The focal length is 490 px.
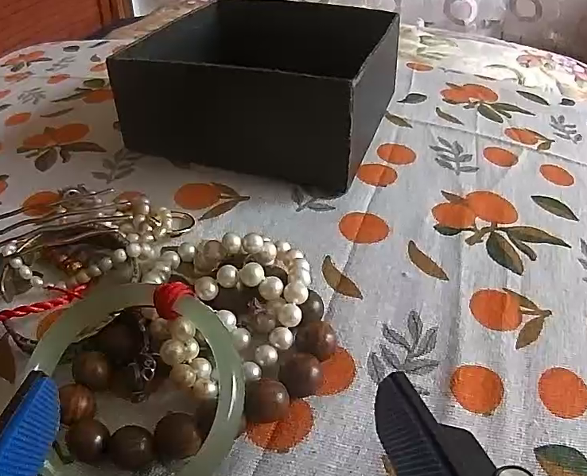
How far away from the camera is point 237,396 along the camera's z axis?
0.13 m

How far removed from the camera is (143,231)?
19.6cm

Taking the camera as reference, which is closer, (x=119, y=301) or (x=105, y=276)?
(x=119, y=301)

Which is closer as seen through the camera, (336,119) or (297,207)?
(336,119)

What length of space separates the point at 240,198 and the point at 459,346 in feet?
0.39

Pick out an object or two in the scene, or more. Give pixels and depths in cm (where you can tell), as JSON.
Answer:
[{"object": "open black box", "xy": [260, 83], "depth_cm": 20.3}, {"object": "pale green jade bangle", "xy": [141, 393]}]

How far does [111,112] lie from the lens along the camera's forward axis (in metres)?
0.30

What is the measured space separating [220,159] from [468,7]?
203.3 cm

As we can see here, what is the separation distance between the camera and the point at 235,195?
0.23 meters

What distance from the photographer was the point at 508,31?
1.86 meters

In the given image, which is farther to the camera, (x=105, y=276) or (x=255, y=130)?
(x=255, y=130)

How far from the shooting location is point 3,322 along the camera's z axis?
0.16 meters

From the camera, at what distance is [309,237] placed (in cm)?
20.7

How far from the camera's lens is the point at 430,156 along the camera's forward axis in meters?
0.26

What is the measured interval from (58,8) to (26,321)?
1.23m

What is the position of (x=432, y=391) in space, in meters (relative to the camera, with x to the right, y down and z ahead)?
(0.046, 0.049, 0.150)

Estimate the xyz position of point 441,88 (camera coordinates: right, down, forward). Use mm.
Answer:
(108, -105, 328)

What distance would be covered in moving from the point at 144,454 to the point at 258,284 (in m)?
0.07
